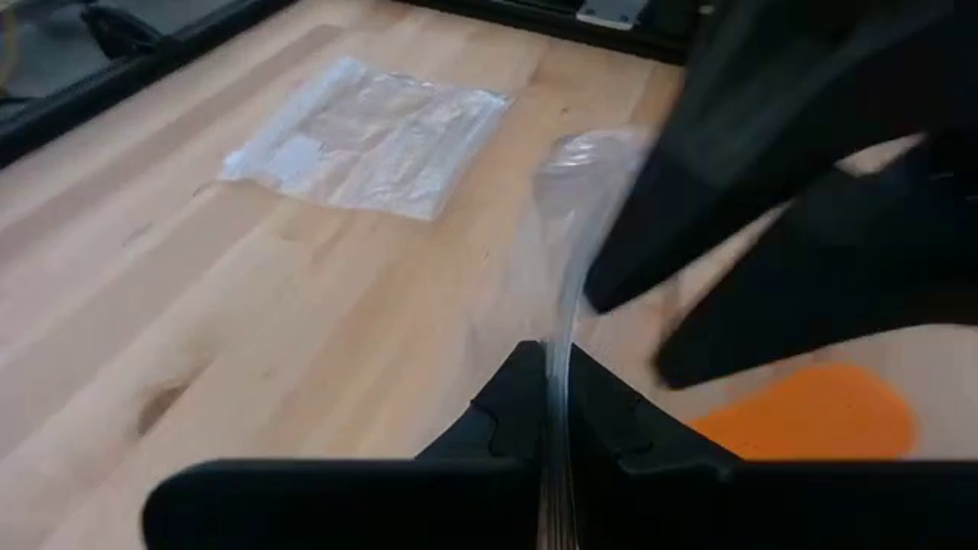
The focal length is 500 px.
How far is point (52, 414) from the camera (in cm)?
22.3
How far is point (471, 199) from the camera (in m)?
0.324
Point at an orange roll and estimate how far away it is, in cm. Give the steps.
Location: (809, 413)
Edges: (712, 410), (911, 410)
Span in the image = 911 - 712 = 199 px
Physical span: about 7.9 cm
Distance = focal length * physical span / span in the image = 500 * 7.9 / 199 = 19.8 cm
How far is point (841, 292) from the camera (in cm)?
10.9
